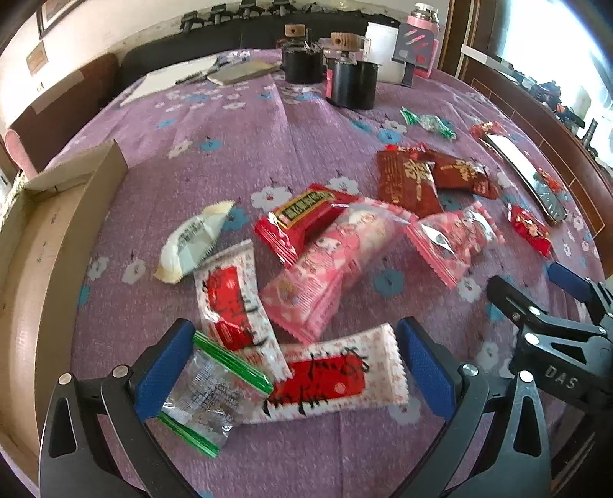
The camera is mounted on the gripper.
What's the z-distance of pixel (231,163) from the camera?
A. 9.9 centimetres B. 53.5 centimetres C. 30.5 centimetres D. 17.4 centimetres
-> D.
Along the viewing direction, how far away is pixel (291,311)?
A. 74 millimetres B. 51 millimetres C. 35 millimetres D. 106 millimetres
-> D.
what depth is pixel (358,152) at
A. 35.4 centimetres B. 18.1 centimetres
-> B.
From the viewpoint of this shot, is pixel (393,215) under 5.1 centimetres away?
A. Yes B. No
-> B.
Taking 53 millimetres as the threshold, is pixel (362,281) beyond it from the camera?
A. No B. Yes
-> B.
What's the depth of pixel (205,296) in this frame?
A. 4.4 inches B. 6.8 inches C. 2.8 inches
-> A.
